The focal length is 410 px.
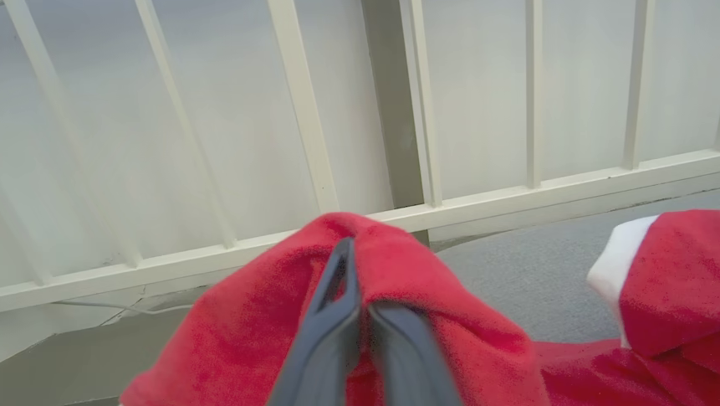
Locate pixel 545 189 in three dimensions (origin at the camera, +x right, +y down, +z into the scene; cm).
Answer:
(34.7, -2.4, 77.2)

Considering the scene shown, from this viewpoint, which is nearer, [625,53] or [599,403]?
[599,403]

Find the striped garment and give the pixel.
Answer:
(234, 370)

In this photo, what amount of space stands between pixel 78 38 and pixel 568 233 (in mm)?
992

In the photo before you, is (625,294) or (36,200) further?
(36,200)

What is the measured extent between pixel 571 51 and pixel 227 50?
0.708 meters

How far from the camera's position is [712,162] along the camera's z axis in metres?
0.768

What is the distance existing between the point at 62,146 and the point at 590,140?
3.859ft

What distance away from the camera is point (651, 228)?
0.216 m

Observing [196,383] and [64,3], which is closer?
[196,383]

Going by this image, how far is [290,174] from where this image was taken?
3.290ft

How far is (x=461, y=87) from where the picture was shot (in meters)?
0.913

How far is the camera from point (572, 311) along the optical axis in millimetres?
339

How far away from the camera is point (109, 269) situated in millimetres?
790

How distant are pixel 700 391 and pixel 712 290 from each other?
5.6cm

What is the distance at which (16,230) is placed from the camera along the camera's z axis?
0.746 metres

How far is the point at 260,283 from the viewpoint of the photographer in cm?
11.6

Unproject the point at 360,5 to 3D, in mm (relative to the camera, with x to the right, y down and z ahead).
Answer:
(0, -414, 870)
